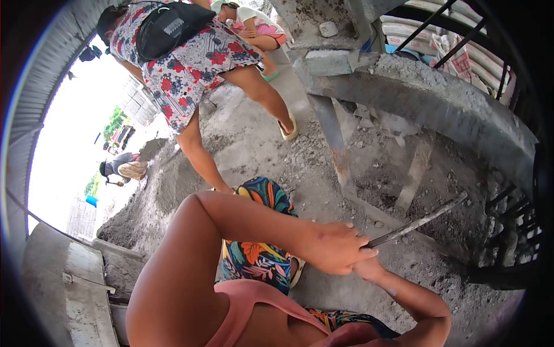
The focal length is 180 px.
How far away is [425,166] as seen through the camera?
0.380m

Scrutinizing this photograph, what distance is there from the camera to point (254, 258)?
1.119ft

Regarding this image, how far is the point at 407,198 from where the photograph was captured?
46.6cm

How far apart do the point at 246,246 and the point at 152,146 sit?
119.0 cm

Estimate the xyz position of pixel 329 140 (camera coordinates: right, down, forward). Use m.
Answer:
(0.125, -0.102, 0.395)

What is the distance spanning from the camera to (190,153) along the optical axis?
65.7 centimetres

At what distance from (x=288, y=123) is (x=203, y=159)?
0.471 metres

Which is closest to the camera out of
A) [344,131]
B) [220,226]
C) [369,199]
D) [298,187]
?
[220,226]

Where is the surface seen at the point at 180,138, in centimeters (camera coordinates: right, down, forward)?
(-37.1, -17.2, 60.0)

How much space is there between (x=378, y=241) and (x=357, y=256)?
0.269ft

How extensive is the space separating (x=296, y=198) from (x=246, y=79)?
1.742 feet

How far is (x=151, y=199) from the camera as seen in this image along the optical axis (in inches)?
60.23

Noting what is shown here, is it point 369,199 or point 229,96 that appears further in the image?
point 229,96

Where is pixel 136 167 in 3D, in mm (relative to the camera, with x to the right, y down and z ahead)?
(-1708, -200, 1671)

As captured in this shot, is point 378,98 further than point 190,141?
No

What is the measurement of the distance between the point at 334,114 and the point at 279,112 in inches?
16.94

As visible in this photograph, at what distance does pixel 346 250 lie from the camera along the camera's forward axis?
24.1 cm

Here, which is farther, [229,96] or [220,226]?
[229,96]

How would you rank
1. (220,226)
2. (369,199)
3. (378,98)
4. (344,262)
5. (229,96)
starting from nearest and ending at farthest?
(378,98) → (344,262) → (220,226) → (369,199) → (229,96)

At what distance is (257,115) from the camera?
1.191 m

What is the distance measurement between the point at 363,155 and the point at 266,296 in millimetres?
730

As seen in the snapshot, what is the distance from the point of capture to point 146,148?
3.535 feet

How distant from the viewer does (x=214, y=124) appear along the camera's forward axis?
1.458m
